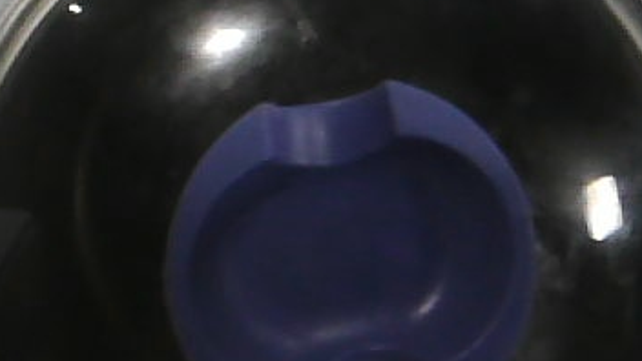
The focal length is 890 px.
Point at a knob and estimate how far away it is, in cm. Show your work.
Location: (341, 281)
Edges: (167, 299), (535, 234)
Span in the image = sqrt((535 - 167)^2 + (299 - 234)^2) = 374 px
True span: about 6.0 cm
Depth = focal length * true span / span in the image = 890 * 6.0 / 374 = 14.3 cm
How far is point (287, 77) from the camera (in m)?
0.187
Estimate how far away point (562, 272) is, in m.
0.188
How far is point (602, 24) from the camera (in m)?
0.196
